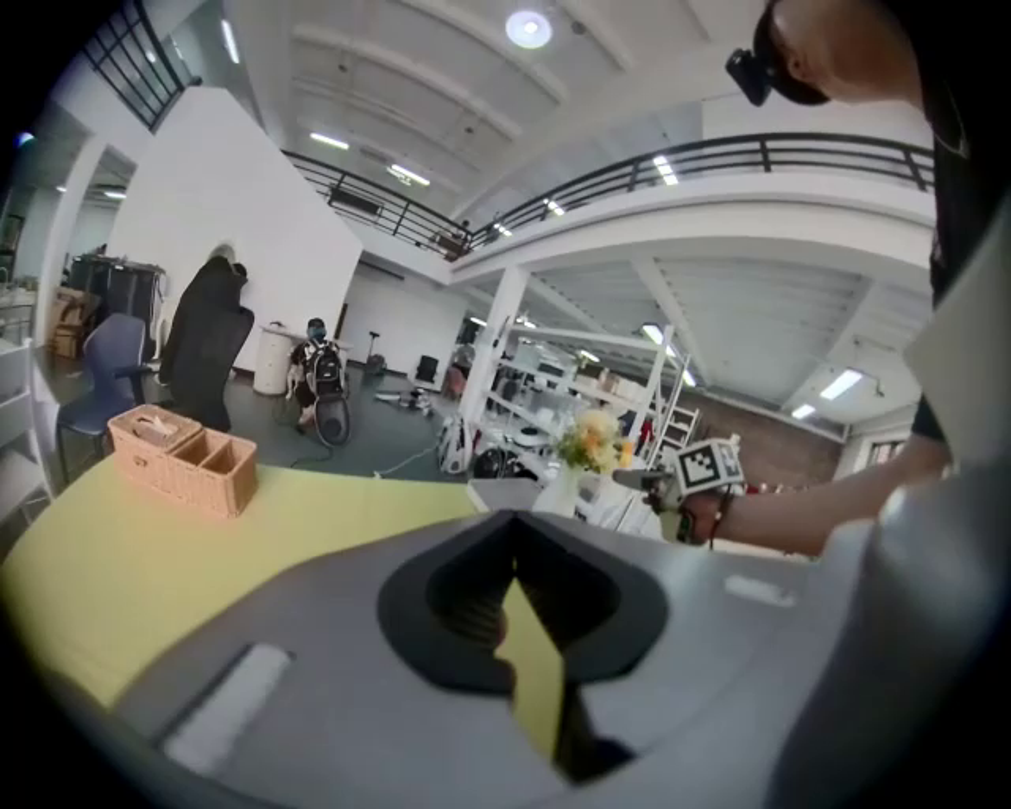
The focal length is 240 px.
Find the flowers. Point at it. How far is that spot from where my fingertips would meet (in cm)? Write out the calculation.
Where the fingertips would meet: at (524, 508), depth: about 11.0 cm
Flowers: at (593, 444), depth: about 48.9 cm
Ahead = object depth - fingertip depth = 48.9 - 11.0 = 37.9 cm
Right of the fingertips: about 17.3 cm
Down from the fingertips: about 4.6 cm
Distance = sqrt(ahead^2 + right^2 + down^2) = sqrt(37.9^2 + 17.3^2 + 4.6^2) = 41.9 cm
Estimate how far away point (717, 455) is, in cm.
26.9
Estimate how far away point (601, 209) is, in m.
1.693
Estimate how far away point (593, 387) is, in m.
1.829
